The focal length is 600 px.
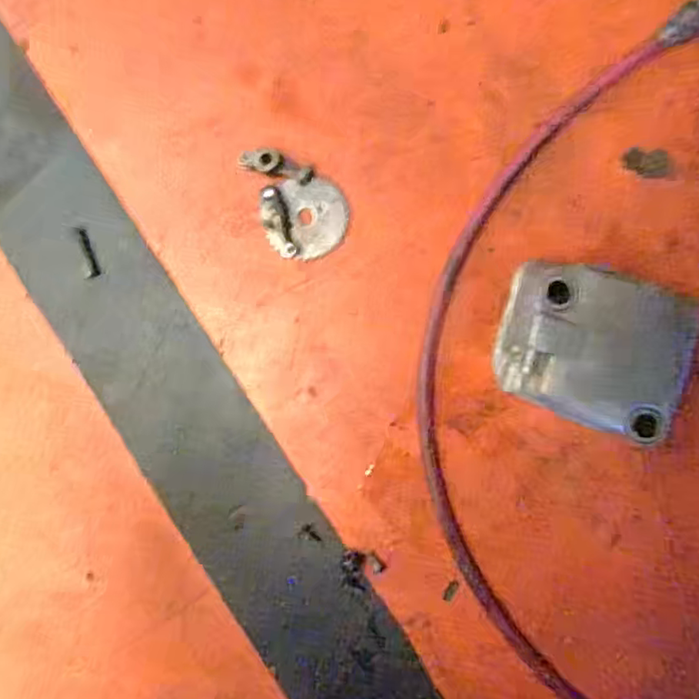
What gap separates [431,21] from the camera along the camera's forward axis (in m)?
0.425

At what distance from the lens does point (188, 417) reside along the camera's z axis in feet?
1.457

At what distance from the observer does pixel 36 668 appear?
1.537 ft

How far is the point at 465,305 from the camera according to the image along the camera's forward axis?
1.414 ft

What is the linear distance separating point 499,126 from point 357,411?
23.3 centimetres

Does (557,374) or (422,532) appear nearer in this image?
(557,374)

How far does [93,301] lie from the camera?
440mm

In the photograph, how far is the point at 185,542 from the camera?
45.2 cm

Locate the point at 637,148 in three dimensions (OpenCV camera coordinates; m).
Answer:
(0.205, -0.144, 0.423)

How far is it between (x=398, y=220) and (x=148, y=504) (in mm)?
281

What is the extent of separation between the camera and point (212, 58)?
426 millimetres

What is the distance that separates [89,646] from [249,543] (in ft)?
0.493

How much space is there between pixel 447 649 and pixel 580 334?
0.242m

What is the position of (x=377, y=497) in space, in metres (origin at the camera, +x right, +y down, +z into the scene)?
(0.020, 0.105, 0.439)

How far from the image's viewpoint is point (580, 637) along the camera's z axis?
1.438ft

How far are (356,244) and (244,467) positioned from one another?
0.183 m

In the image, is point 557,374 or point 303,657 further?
point 303,657

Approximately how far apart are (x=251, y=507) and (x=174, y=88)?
0.317 metres

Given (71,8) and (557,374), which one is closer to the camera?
(557,374)

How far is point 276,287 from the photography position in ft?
1.426

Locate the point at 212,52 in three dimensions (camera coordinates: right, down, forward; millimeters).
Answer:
(-103, -223, 426)
